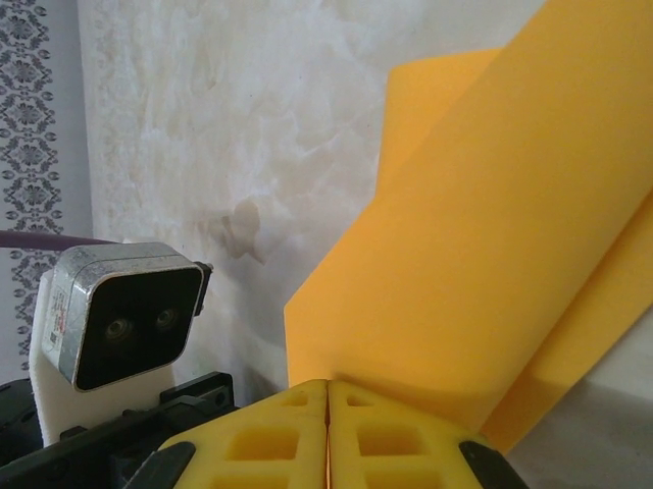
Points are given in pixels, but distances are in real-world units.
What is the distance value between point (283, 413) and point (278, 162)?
10.2 cm

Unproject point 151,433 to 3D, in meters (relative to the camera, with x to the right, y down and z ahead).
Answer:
(-0.064, 0.068, 0.145)

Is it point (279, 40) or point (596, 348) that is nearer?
point (596, 348)

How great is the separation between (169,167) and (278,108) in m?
0.142

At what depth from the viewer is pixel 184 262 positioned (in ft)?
0.467

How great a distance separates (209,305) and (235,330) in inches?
1.35

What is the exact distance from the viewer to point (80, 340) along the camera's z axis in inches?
4.65

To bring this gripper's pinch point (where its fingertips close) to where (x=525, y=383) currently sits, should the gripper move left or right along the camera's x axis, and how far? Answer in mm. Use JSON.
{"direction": "right", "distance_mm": 36}

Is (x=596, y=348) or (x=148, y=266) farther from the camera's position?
(x=148, y=266)

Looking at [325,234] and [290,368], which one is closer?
[290,368]

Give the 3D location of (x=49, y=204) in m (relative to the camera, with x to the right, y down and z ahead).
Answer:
(-0.428, -0.069, 0.613)

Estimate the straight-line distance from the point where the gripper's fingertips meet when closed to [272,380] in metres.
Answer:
0.083

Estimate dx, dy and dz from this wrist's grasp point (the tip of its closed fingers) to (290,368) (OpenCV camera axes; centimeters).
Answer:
(-1.0, -0.5, 0.9)

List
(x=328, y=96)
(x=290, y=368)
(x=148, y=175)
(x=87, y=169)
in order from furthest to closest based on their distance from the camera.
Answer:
(x=87, y=169), (x=148, y=175), (x=328, y=96), (x=290, y=368)

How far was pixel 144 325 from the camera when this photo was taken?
5.33 inches

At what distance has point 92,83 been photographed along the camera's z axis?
502 millimetres

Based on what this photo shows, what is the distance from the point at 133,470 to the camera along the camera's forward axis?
0.124m

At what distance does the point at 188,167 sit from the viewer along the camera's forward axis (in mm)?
235

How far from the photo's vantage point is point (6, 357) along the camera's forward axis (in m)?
0.605

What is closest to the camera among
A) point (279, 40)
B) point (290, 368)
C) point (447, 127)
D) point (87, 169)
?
point (447, 127)

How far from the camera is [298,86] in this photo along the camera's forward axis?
0.138 meters

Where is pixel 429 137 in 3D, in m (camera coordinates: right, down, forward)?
(0.017, -0.018, 0.065)

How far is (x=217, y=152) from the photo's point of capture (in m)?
0.198

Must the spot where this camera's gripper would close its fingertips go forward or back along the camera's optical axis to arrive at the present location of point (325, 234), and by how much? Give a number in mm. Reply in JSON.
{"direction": "forward", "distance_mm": 39}

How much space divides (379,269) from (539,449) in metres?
0.050

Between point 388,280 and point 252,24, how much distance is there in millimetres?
136

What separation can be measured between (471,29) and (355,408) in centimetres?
8.2
